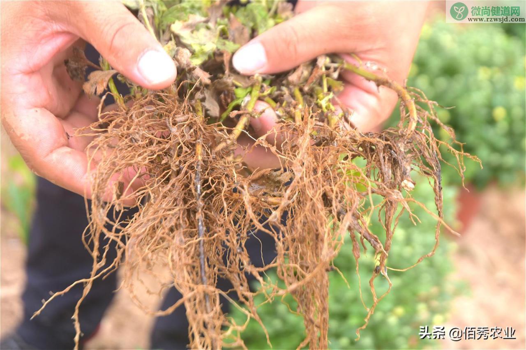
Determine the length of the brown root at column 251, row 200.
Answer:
14.7 cm.
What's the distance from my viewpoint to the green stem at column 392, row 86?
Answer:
28.2 cm.
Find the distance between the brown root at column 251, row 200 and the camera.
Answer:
24.7 cm.
